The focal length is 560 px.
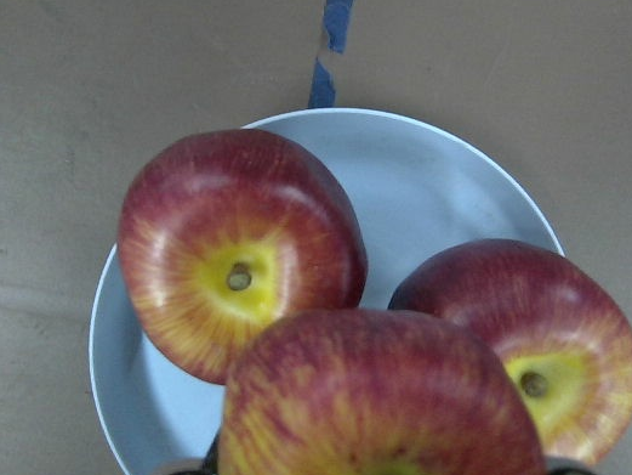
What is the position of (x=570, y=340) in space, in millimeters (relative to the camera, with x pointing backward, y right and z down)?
(-160, 72, 29)

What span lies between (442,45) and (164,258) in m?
0.133

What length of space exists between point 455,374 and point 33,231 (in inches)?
7.16

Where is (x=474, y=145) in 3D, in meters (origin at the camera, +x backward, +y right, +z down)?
(-0.217, 0.061, -0.036)

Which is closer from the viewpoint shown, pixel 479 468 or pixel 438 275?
pixel 479 468

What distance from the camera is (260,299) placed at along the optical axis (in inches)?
5.99

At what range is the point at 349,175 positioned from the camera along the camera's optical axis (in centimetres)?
21.1

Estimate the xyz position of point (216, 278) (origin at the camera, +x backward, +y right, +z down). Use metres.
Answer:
(-0.151, -0.027, 0.011)

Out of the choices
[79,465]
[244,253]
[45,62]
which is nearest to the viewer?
[244,253]

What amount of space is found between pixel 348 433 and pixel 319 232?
6.6 cm

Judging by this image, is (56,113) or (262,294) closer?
(262,294)

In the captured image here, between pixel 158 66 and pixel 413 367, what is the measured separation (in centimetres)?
16.1

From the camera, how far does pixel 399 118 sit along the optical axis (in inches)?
7.65

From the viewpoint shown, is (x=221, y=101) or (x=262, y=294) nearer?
(x=262, y=294)

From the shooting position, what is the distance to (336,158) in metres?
0.206

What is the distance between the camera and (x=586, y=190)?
221mm

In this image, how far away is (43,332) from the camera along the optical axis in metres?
0.225

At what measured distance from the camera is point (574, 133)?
0.714 ft

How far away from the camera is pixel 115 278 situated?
20.4 centimetres

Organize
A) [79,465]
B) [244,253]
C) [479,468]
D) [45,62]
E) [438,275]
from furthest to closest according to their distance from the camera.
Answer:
[79,465] > [45,62] > [438,275] > [244,253] > [479,468]

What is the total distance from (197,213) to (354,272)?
4.6cm

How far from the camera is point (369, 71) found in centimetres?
21.2
